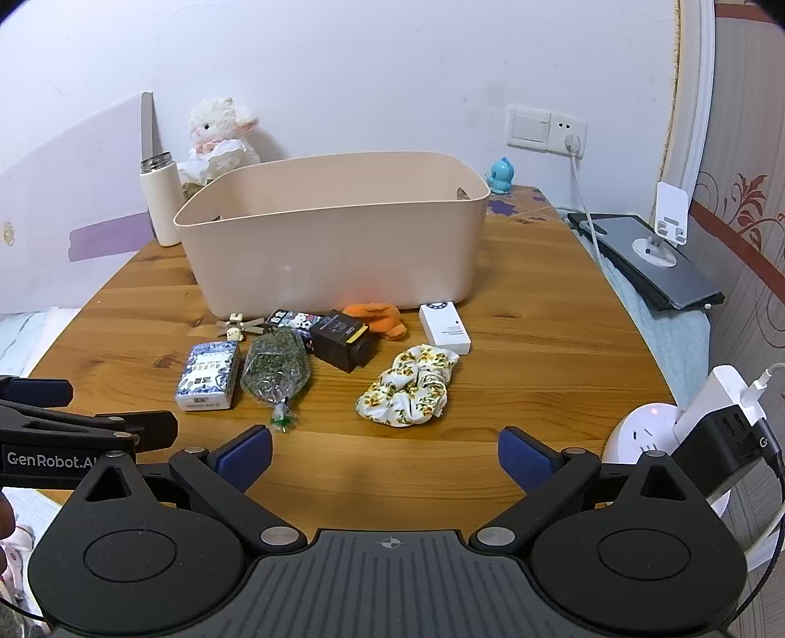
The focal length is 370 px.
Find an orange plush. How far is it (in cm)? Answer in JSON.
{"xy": [378, 317], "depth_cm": 31.2}
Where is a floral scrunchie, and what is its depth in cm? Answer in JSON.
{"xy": [410, 385], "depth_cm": 26.9}
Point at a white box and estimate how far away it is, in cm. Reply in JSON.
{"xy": [444, 328], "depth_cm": 32.0}
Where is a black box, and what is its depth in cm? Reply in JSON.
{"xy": [344, 346], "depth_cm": 28.2}
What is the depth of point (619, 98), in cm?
52.9
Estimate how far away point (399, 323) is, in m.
0.320
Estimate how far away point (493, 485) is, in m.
0.223
